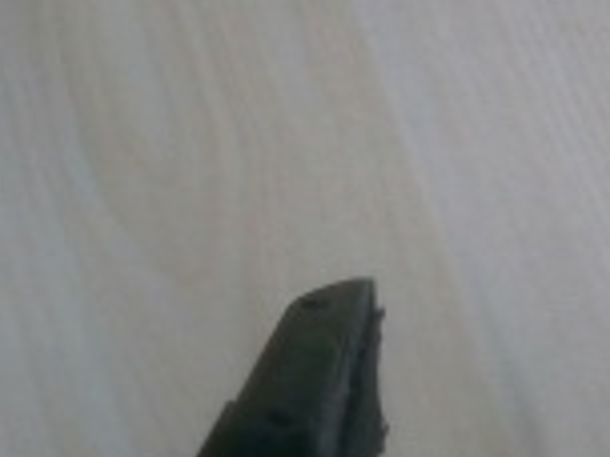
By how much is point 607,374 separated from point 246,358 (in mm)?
69

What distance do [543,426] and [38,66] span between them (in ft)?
0.418

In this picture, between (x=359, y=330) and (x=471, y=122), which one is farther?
(x=471, y=122)

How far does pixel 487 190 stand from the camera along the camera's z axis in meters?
0.173

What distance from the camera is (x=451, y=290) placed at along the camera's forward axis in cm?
16.8

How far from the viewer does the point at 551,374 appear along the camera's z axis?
0.522 feet

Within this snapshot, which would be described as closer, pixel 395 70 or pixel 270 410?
pixel 270 410

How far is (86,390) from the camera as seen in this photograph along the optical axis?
0.566 ft

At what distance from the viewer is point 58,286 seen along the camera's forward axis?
7.08 inches

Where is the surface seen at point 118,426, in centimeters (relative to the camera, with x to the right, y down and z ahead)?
(-3.4, 3.7, 16.9)

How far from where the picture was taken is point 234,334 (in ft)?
0.562

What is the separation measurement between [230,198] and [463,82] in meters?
0.053

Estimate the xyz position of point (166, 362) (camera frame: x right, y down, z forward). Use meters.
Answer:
(-0.025, 0.026, 0.172)

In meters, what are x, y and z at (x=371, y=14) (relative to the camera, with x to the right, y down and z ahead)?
(0.015, -0.045, 0.189)

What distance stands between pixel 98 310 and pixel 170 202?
2.5 centimetres

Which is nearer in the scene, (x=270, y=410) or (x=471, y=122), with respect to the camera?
(x=270, y=410)

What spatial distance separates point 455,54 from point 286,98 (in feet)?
0.119

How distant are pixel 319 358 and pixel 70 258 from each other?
10.7 cm

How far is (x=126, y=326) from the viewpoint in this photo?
0.575 ft

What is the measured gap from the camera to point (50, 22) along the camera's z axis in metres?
0.199

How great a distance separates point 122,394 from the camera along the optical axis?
17.1 centimetres
